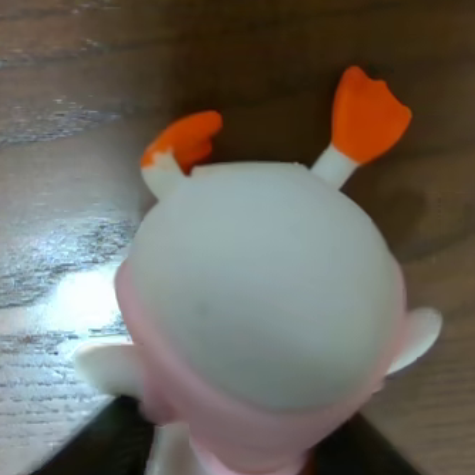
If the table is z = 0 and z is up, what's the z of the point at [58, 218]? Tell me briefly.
It's 0.0 inches up.
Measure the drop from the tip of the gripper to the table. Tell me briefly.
The drop is 1.1 inches.
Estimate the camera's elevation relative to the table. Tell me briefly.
The camera is at 3.9 inches.
